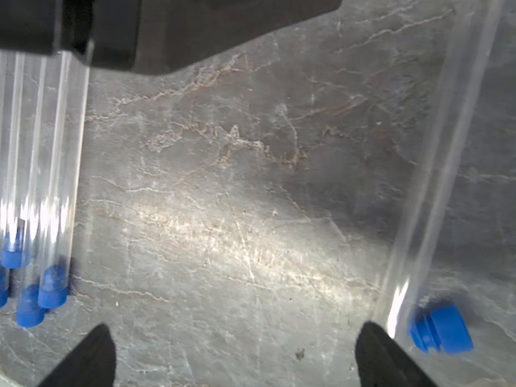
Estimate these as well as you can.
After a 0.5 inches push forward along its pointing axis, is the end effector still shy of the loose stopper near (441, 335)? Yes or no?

Yes

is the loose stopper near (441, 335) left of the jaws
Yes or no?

No

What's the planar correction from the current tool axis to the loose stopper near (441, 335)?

Right: 3.4 inches, down: 1.5 inches

